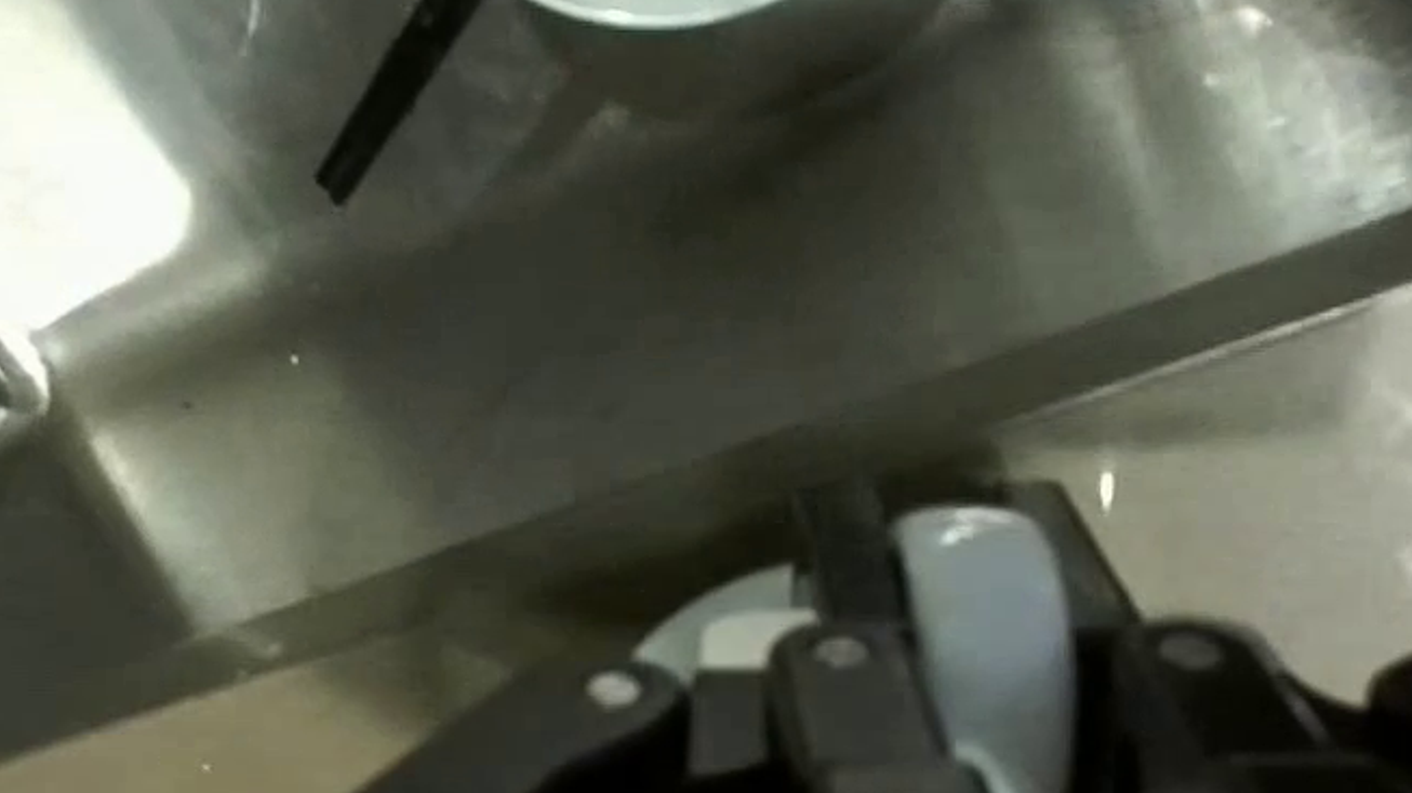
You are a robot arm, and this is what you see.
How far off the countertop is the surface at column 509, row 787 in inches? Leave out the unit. 4.4
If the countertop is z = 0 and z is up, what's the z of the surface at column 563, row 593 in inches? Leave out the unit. 0.0
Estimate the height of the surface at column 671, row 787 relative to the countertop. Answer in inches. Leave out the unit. 4.1
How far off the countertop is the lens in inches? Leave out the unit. 7.6
